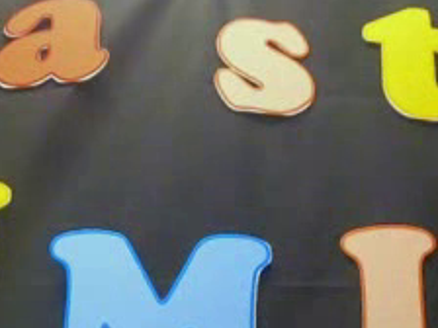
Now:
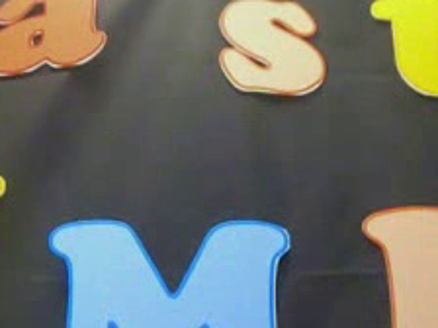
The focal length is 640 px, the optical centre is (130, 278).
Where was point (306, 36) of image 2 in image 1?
[298, 57]
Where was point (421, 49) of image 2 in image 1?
[408, 73]
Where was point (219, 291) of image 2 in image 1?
[205, 299]
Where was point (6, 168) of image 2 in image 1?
[12, 178]
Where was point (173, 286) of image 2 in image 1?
[162, 292]
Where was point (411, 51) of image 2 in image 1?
[398, 74]
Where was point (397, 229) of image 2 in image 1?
[373, 246]
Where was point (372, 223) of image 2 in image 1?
[350, 240]
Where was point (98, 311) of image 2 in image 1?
[93, 314]
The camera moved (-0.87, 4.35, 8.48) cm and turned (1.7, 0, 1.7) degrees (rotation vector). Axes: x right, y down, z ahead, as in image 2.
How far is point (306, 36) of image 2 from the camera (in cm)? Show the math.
Same point in image 1: (298, 57)
Lens distortion: too large to triangulate
Estimated depth ≈ 102.0 cm
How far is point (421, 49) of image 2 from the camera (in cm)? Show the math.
Same point in image 1: (408, 73)
Lens distortion: too large to triangulate
Estimated depth ≈ 99.2 cm
